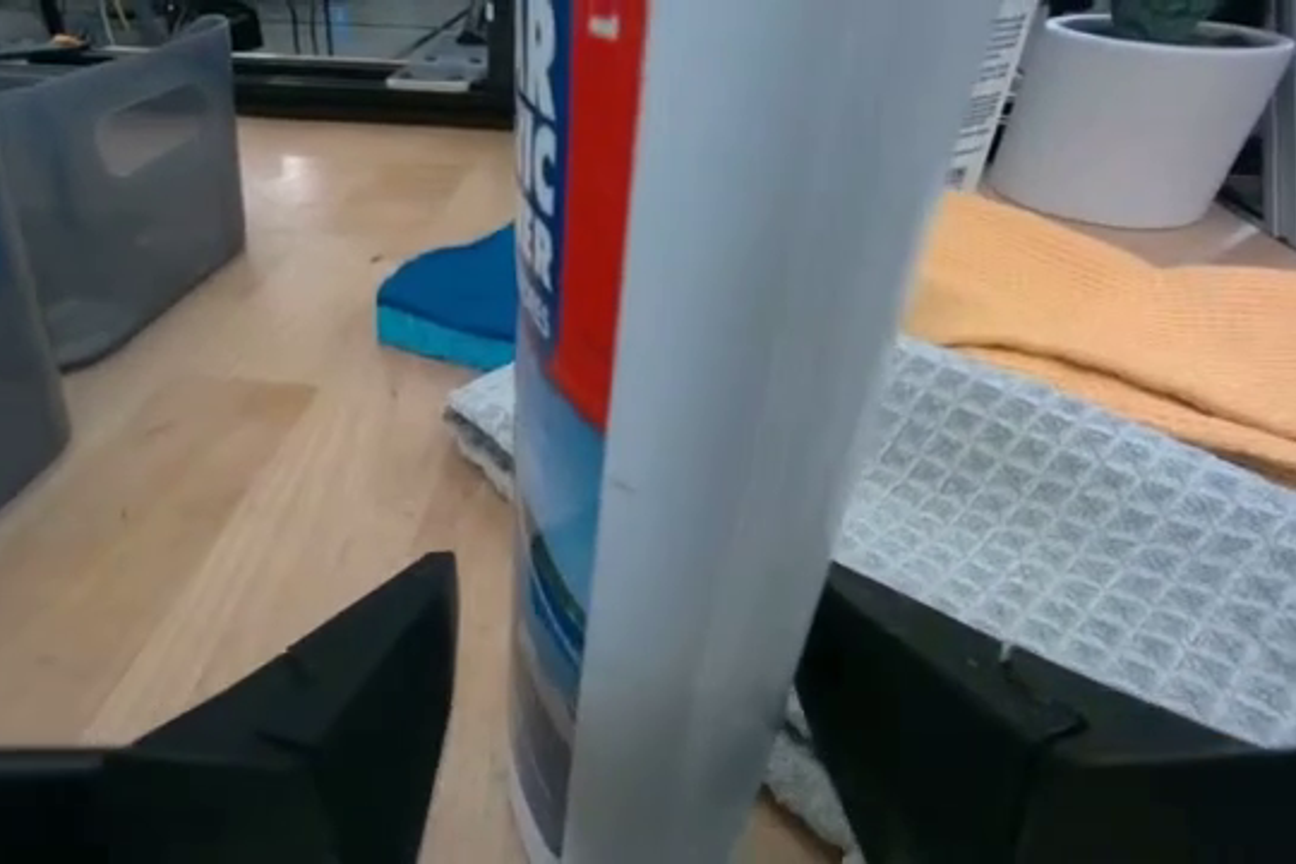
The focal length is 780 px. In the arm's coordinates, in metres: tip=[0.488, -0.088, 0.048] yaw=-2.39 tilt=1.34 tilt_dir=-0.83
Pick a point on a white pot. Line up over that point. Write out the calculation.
White pot: at (1136, 116)
Where the gripper would land: (585, 786)
Gap right in the image ~ 0.241 m
Gap up in the image ~ 0.270 m
Image right, in the arm's axes = (cos(yaw), sin(yaw)) = (cos(-2.39), sin(-2.39)) = (-0.731, -0.683)
Image up, in the arm's axes = (-sin(yaw), cos(yaw)) = (0.683, -0.731)
Move = gap right * image right + gap up * image up = 0.241 * (-0.731, -0.683) + 0.270 * (0.683, -0.731) = (0.008, -0.362) m
Target = tip + move = (0.488, -0.088) + (0.008, -0.362) = (0.496, -0.450) m
Distance to move = sqrt(0.008**2 + (-0.362)**2) = 0.362 m
Lined up to begin with (within 0.02 m)? 0.362 >= 0.02, so no
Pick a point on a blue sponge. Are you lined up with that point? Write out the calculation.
Blue sponge: at (447, 301)
Where the gripper would land: (585, 786)
Gap right in the image ~ -0.041 m
Gap up in the image ~ 0.153 m
Image right, in the arm's axes = (cos(yaw), sin(yaw)) = (cos(-2.39), sin(-2.39)) = (-0.731, -0.683)
Image up, in the arm's axes = (-sin(yaw), cos(yaw)) = (0.683, -0.731)
Move = gap right * image right + gap up * image up = -0.041 * (-0.731, -0.683) + 0.153 * (0.683, -0.731) = (0.134, -0.084) m
Target = tip + move = (0.488, -0.088) + (0.134, -0.084) = (0.622, -0.172) m
Distance to move = sqrt(0.134**2 + (-0.084)**2) = 0.158 m
Lined up (within 0.02 m)? 0.158 >= 0.02, so no
